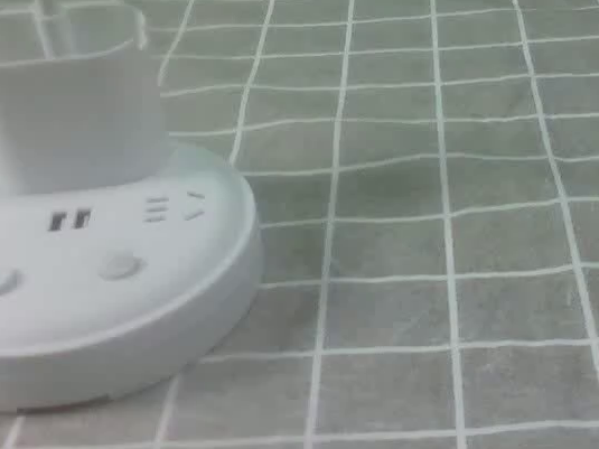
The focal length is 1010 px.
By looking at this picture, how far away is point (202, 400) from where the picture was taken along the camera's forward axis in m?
0.35

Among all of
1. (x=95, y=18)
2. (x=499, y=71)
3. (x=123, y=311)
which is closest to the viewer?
(x=123, y=311)

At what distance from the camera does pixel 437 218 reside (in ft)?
1.35

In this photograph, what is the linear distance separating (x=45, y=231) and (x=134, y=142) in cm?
4.6

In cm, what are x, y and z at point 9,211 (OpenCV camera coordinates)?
(-10.7, -0.5, 39.8)

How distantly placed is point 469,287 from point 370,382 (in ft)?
0.19

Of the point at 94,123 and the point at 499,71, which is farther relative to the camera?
the point at 499,71

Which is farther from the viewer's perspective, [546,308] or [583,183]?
[583,183]

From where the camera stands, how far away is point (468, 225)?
0.41 meters

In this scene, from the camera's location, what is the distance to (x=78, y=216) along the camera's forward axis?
1.283 ft

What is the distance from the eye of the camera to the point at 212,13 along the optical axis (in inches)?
23.30

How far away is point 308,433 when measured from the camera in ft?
1.08

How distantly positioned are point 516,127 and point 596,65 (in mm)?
72

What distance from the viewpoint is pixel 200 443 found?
1.089 ft

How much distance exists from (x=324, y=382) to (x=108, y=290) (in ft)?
0.26

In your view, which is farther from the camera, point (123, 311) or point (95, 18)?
point (95, 18)

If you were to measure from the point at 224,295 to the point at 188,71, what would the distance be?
207 millimetres

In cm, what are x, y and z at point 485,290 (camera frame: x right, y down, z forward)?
(6.9, 2.5, 37.2)

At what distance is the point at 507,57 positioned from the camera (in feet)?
1.69

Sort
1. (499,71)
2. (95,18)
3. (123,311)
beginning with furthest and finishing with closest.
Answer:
(499,71), (95,18), (123,311)

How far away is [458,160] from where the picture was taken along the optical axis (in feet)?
1.45

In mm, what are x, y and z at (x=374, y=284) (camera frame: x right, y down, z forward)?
(28, 23, 383)

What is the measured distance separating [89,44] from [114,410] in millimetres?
134
